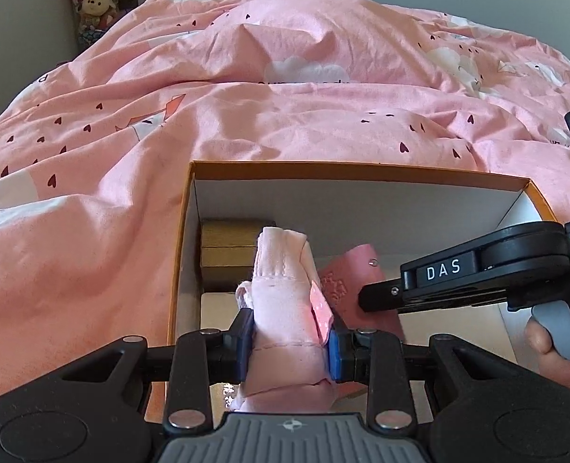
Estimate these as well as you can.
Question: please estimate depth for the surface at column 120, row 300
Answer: ~25.8 centimeters.

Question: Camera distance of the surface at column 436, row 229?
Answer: ~31.7 centimeters.

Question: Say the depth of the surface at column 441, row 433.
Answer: ~5.3 centimeters.

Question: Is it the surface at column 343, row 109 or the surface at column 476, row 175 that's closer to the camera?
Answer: The surface at column 476, row 175.

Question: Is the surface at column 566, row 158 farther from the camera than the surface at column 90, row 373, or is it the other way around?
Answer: The surface at column 566, row 158.

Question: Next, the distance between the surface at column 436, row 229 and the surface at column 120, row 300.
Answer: ~28.9 centimeters.

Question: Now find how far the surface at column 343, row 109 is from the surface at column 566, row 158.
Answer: ~32.0 centimeters.

